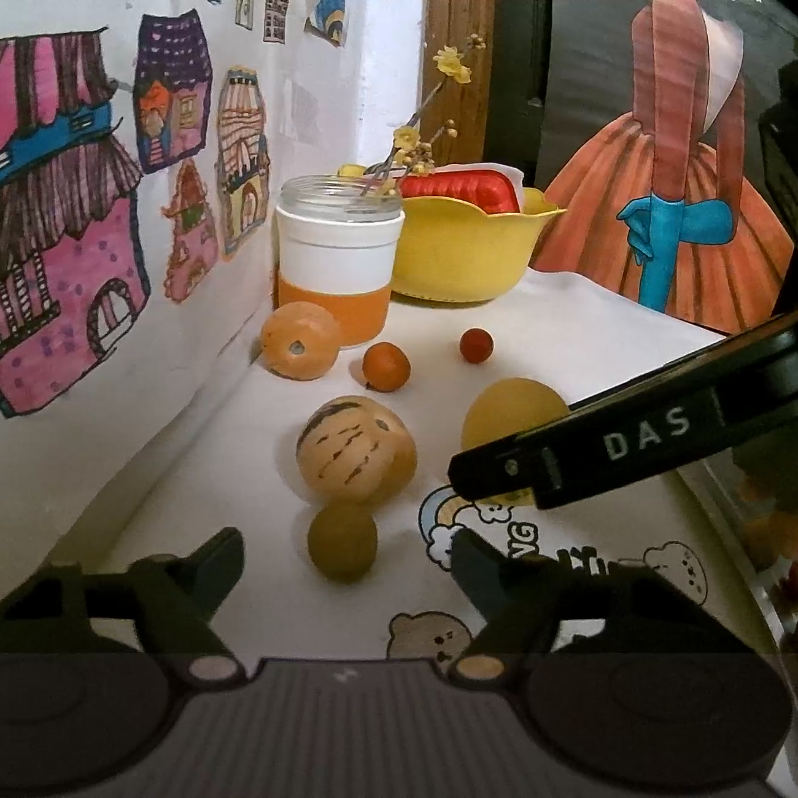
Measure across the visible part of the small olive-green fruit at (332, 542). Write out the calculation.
Actual size ≈ 2.6 cm
Opposite edges: (306, 542), (377, 542)
Size in the image = 377 − 306 = 71 px
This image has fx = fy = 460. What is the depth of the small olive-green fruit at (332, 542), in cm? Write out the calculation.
Depth = focal length × actual size / size in the image = 460 × 2.6 / 71 = 16.8 cm
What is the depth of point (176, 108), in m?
0.132
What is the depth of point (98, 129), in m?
0.101
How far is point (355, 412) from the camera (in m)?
0.181
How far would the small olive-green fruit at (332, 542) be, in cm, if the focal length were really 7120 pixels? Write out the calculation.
Depth = focal length × actual size / size in the image = 7120 × 2.6 / 71 = 260.7 cm
